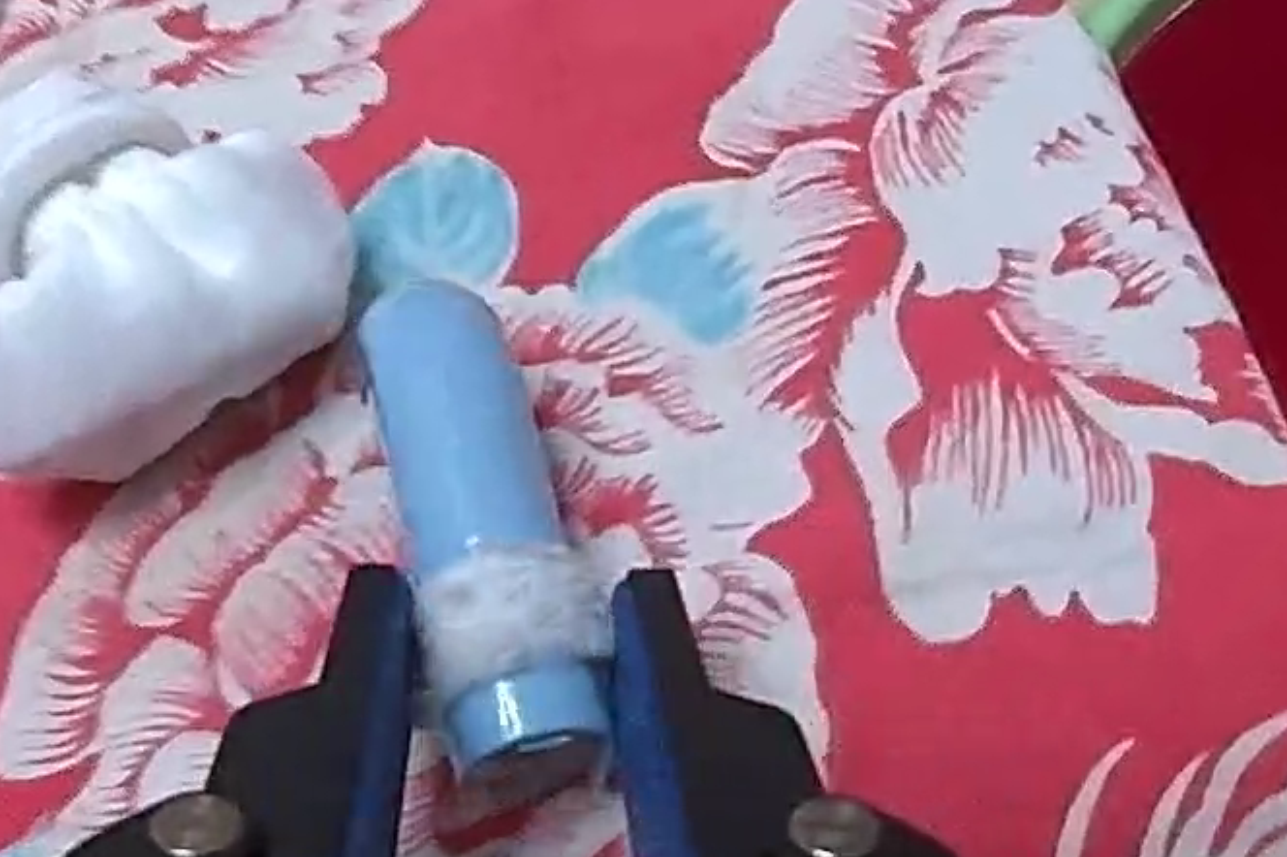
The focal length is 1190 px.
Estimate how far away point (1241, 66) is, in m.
0.238
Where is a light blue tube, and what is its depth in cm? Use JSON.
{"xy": [462, 441], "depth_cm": 13.2}
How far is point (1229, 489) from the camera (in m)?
0.126
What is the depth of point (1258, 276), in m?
0.285
